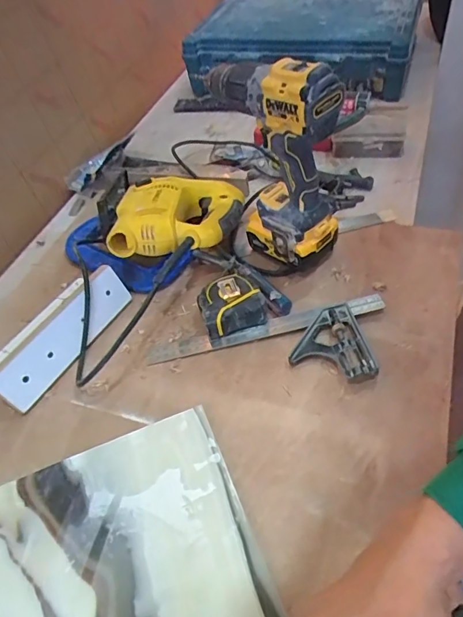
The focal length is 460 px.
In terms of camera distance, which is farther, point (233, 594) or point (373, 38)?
point (373, 38)

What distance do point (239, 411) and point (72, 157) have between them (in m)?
0.830

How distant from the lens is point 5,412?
0.551 m

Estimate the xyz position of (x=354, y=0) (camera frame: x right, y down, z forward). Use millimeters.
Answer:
(299, -751, 1111)

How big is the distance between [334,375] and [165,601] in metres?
0.286

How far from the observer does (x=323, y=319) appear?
578 millimetres

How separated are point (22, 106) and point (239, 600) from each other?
83.0cm

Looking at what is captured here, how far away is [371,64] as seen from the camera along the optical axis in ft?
3.154

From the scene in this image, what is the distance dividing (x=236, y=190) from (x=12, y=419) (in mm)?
477

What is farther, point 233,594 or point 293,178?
point 293,178

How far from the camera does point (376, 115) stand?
0.854 m

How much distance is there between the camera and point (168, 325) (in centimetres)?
61.9

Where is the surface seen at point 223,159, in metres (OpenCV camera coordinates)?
(-0.015, -0.281, 0.862)

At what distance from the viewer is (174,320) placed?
62.4 cm

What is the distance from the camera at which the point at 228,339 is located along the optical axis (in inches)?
22.82

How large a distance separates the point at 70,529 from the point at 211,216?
41.7 centimetres

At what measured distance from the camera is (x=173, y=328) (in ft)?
2.011

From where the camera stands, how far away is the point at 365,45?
93.5 centimetres

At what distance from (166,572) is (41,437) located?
0.727ft

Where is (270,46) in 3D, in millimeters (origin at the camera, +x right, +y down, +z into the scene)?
(87, -589, 1024)

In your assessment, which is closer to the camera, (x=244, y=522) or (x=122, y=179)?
(x=244, y=522)

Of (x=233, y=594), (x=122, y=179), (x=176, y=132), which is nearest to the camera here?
(x=233, y=594)

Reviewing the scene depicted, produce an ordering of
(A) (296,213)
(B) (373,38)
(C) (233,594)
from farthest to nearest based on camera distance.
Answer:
(B) (373,38), (A) (296,213), (C) (233,594)
